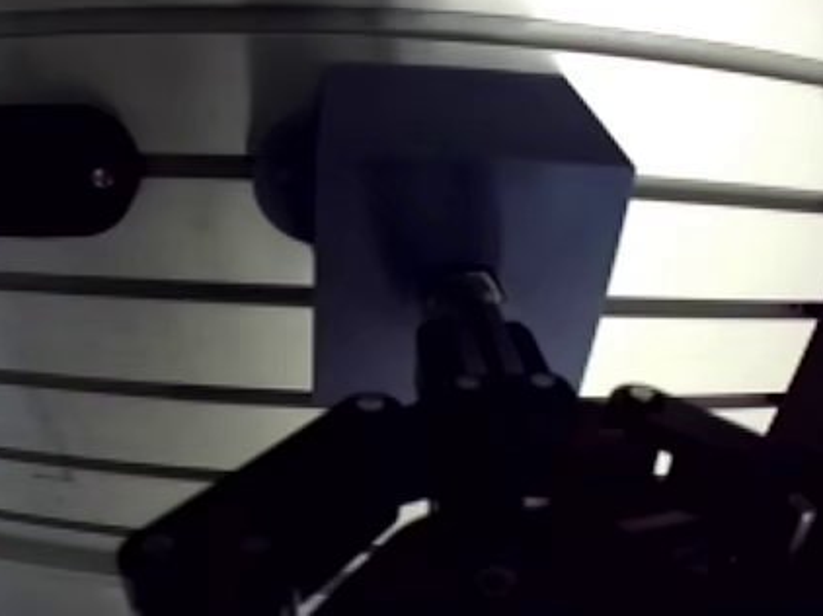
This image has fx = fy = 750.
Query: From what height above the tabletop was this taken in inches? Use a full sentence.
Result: The camera is 8.7 inches above the tabletop.
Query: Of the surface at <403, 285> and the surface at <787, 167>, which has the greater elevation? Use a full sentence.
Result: Of the surface at <403, 285> and the surface at <787, 167>, the surface at <403, 285> is higher.
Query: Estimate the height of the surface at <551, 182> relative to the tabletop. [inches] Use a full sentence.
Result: The surface at <551, 182> is 2.7 inches above the tabletop.
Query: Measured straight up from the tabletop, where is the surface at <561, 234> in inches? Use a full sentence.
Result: The surface at <561, 234> is 2.8 inches above the tabletop.
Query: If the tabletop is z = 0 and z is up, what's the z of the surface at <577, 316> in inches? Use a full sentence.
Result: The surface at <577, 316> is 2.8 inches above the tabletop.
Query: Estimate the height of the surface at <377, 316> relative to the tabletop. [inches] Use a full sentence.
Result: Measured up from the tabletop, the surface at <377, 316> is at 2.8 inches.
